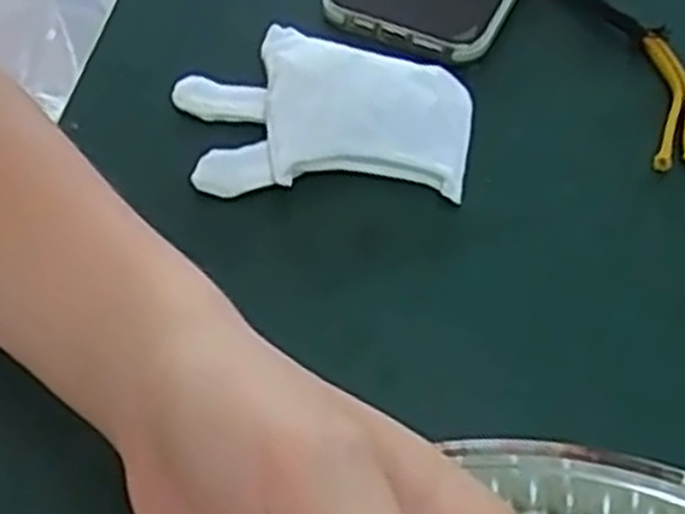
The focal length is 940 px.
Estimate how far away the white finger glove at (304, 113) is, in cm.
39.1
